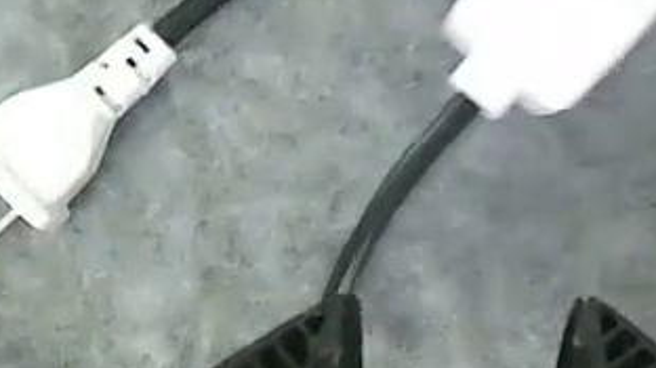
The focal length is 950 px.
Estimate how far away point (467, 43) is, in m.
0.176
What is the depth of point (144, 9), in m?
0.181
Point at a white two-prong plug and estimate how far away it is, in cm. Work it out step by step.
Location: (36, 146)
Edge pixels: (17, 92), (72, 196)
Size in the image = sqrt((72 - 17)^2 + (196 - 92)^2) = 118 px
Physical size: about 2.0 cm
Distance from the camera = focal length * physical size / size in the image = 950 * 2.0 / 118 = 16.1 cm
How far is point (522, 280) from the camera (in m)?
0.187
